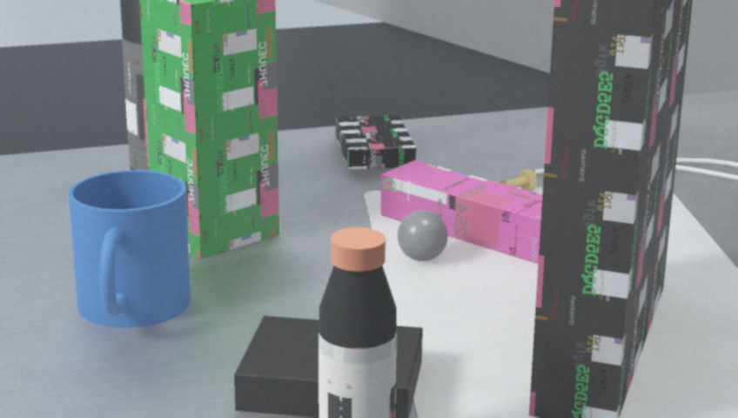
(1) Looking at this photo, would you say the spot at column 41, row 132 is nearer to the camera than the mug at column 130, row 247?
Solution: No.
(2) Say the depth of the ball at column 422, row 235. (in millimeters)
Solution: 1010 mm.
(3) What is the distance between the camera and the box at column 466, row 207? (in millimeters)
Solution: 1059 mm.
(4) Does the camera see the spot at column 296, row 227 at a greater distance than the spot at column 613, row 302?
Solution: Yes.
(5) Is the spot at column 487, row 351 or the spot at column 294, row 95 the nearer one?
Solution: The spot at column 487, row 351.
